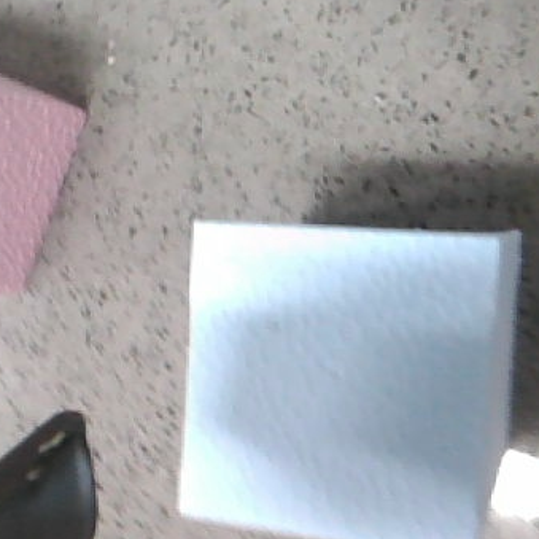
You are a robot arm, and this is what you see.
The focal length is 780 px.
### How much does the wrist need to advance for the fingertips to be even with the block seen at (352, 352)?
2.9 centimeters

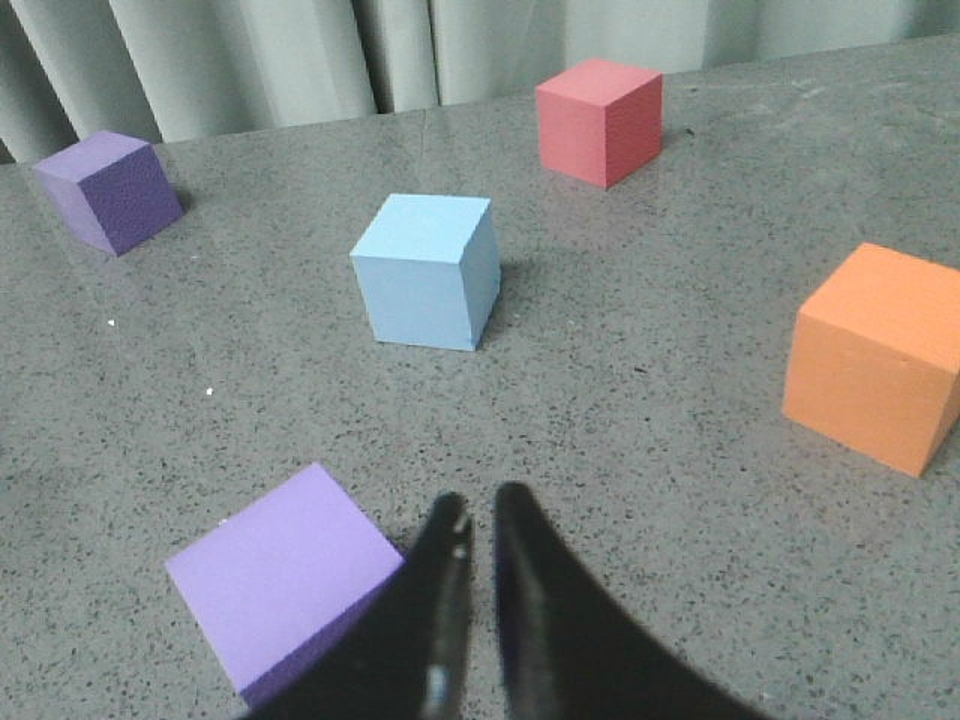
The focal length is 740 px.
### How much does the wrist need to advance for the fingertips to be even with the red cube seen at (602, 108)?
39.8 centimeters

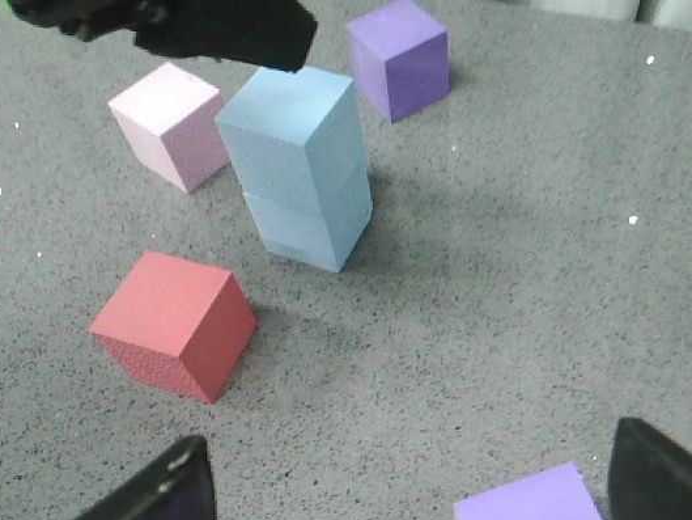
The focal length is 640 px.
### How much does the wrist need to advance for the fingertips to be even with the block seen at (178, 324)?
24.1 centimeters

